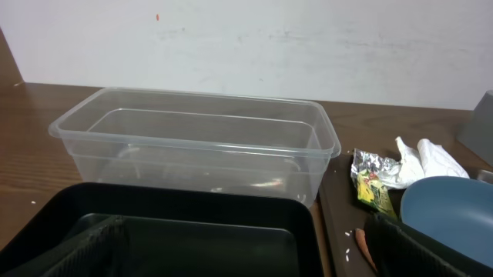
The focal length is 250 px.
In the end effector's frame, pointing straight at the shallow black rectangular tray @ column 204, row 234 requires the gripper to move down.
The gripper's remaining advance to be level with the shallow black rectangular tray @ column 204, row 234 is 13 cm.
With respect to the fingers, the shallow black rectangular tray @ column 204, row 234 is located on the left.
